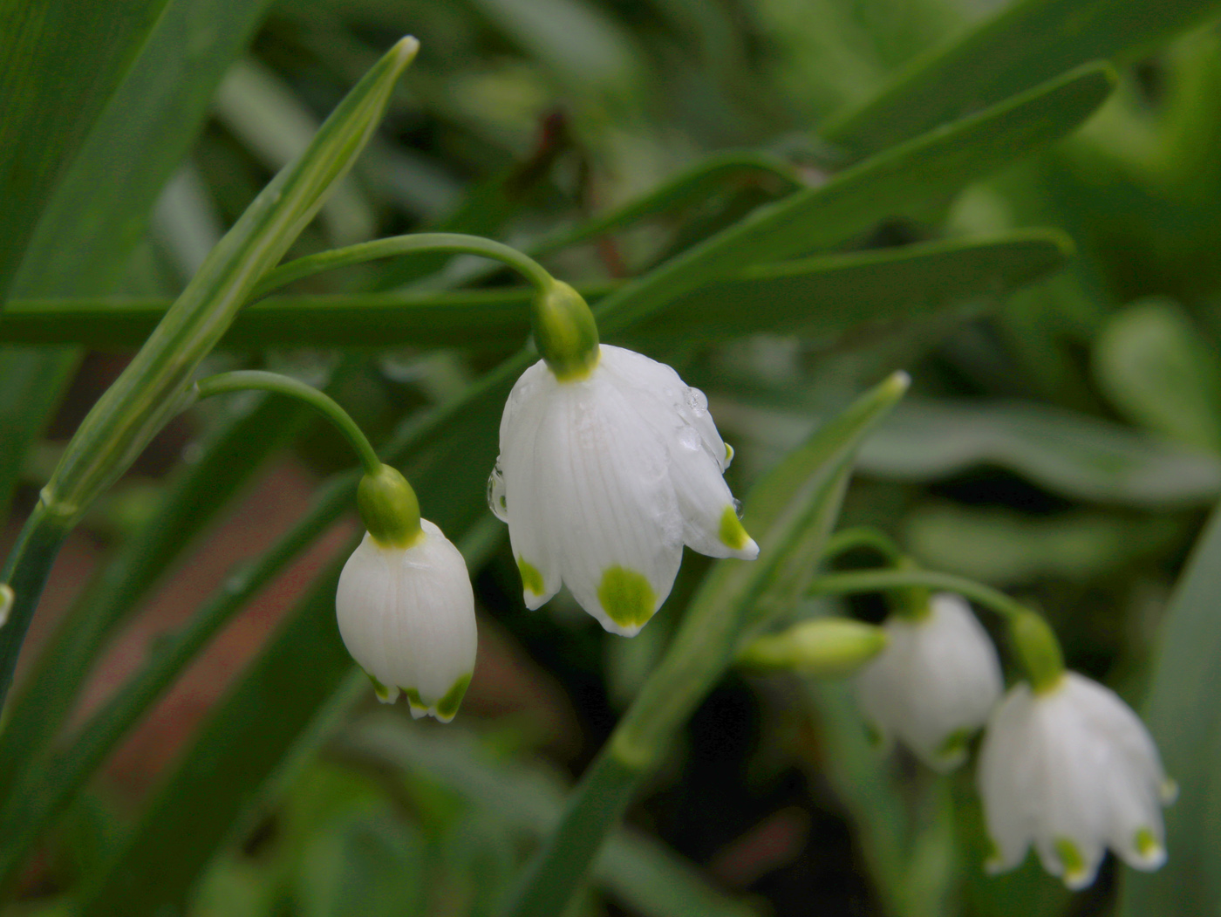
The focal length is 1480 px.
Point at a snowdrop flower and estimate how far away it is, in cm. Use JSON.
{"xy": [608, 473], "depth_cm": 10.0}
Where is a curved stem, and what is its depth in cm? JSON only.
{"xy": [405, 249], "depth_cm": 10.1}
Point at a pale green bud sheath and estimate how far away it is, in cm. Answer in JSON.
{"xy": [215, 298], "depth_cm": 9.9}
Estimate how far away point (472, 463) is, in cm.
14.4
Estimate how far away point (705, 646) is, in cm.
13.5
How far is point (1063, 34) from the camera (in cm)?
14.5
